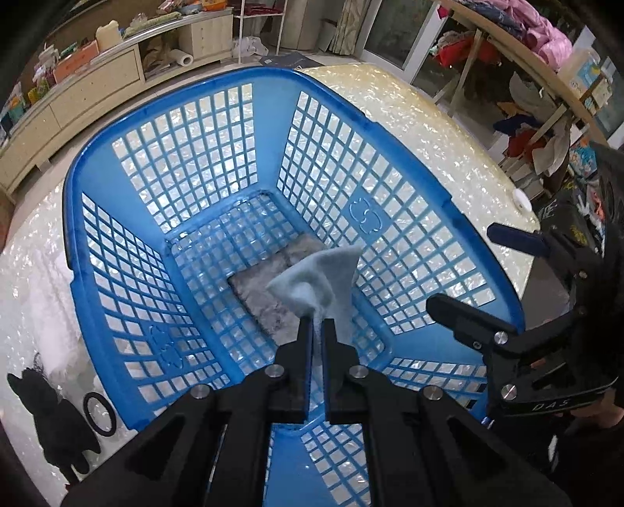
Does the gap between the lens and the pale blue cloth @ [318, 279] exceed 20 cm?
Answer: no
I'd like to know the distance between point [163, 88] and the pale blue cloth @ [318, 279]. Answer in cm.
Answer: 156 cm
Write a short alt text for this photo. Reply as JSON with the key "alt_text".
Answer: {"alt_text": "A black gripper holds a pale cloth over a blue plastic basket on a shiny white surface, with a cluttered room behind."}
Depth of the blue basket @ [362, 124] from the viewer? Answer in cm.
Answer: 13 cm
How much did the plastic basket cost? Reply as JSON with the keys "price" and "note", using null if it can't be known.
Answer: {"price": null, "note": "The photo doesn't show what the basket cost."}
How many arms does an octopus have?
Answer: Eight arms
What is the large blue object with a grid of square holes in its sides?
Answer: It is a plastic laundry basket.
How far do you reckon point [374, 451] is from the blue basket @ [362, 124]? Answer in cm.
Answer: 16 cm
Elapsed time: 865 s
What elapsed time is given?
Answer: 865 s
